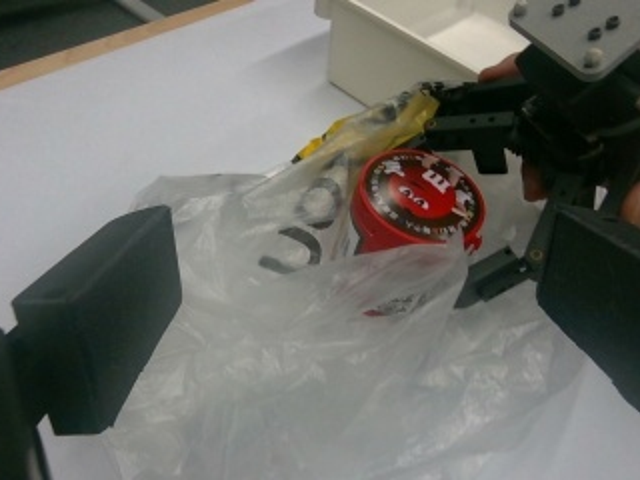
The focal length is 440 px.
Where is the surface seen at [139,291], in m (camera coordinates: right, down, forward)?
(-0.032, 0.009, 0.078)

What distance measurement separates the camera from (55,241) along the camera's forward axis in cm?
25.0

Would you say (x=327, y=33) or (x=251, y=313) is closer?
(x=251, y=313)

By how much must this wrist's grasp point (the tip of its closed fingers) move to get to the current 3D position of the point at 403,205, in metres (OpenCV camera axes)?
(0.027, -0.019, 0.092)

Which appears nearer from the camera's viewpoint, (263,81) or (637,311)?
(637,311)

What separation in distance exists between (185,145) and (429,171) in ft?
0.605

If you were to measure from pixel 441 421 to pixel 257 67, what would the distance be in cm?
33.1

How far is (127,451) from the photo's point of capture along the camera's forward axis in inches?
7.44

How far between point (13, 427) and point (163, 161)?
27.7 cm

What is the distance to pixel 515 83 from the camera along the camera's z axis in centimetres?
22.7

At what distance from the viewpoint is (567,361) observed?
0.830 feet

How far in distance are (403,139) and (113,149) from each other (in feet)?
0.655

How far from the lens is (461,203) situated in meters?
0.211

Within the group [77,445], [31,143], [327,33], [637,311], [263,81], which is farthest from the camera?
[327,33]

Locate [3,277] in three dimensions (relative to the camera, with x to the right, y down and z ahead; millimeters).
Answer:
(-167, 20, 231)

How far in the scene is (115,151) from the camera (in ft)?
0.992

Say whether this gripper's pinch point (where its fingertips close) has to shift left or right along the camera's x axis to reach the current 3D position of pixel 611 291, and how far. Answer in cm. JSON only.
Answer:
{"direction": "right", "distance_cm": 3.7}

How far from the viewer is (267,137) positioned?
0.339m

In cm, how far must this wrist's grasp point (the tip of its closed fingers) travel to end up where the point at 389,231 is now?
8.6

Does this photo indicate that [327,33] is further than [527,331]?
Yes

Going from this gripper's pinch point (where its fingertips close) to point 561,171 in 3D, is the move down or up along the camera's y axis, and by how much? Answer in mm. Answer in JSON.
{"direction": "up", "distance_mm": 35}

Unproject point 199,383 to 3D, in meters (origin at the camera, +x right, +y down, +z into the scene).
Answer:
(-0.057, 0.067, 0.204)

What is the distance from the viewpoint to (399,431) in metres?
0.210

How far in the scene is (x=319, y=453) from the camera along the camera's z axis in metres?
0.198

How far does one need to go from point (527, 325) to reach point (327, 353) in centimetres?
13.0

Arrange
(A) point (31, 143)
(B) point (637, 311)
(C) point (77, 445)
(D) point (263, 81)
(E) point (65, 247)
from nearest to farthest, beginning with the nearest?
(B) point (637, 311)
(C) point (77, 445)
(E) point (65, 247)
(A) point (31, 143)
(D) point (263, 81)
